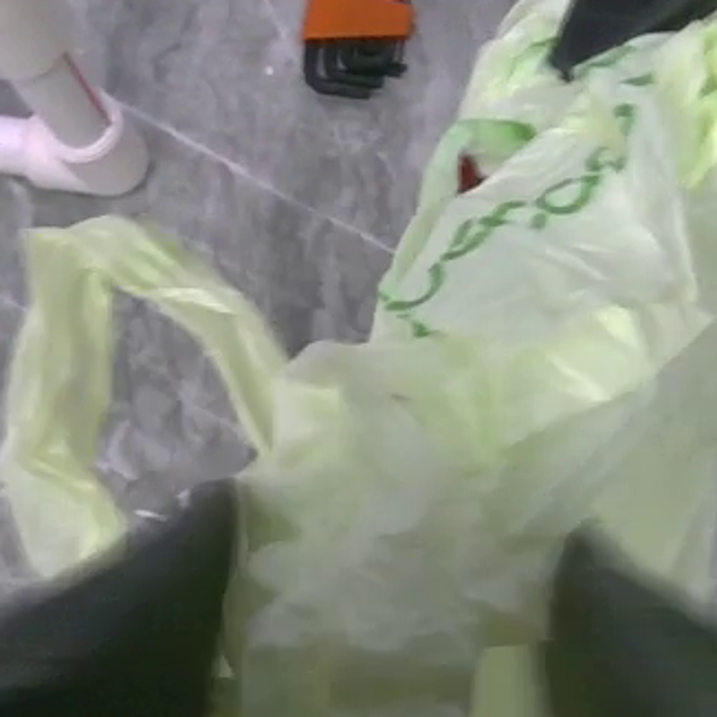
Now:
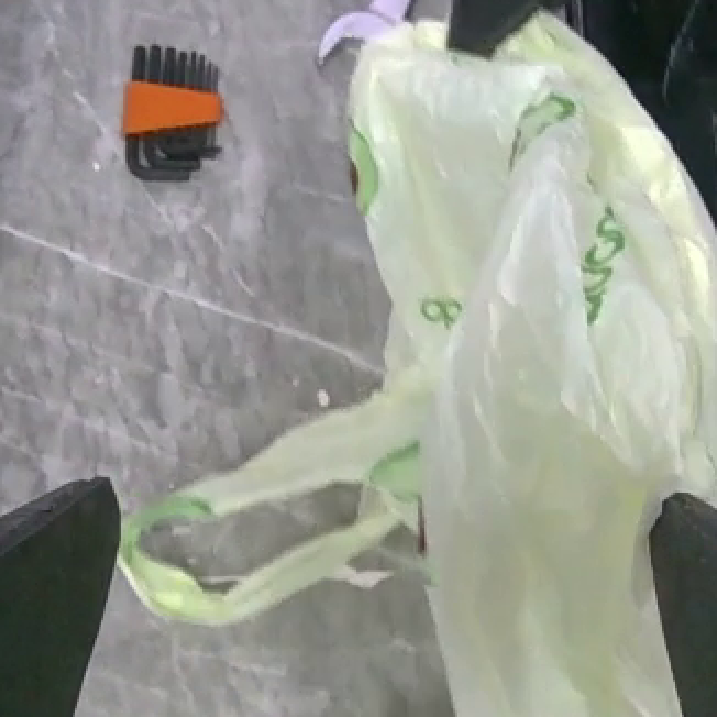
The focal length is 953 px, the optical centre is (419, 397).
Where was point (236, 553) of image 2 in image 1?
hidden
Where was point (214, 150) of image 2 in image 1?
[399, 68]
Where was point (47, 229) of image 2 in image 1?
[210, 135]
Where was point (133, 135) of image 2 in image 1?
[313, 40]
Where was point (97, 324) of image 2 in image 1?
[253, 247]
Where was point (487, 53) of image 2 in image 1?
moved
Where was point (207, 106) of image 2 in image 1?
[397, 17]
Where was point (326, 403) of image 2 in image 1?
hidden
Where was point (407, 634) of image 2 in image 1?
hidden
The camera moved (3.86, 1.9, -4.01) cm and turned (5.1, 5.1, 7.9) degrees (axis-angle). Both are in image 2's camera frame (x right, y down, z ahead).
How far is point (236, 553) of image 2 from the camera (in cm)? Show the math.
Same point in image 1: hidden, so can't triangulate
Depth by eye: about 43.8 cm
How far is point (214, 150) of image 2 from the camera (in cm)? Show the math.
Same point in image 1: (399, 68)
Lens distortion: small
Without the rotation = (399, 68) rotated by (-5.1, -5.1, -7.9) degrees = (277, 169)
Shift in x = 277 - 214 = 63 px
Pixels from centre = 277 - 419 = -142 px
Depth = (focal length * move right - pixels from centre * move ahead) / shift = (953 * 3.86 - (-142) * (-4.01)) / 63 = (3678.58 - 569.42) / 63 = 3109.16 / 63 = 49.4 cm
